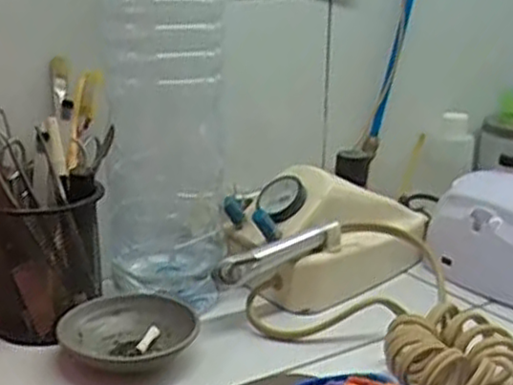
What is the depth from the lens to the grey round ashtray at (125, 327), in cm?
49.1
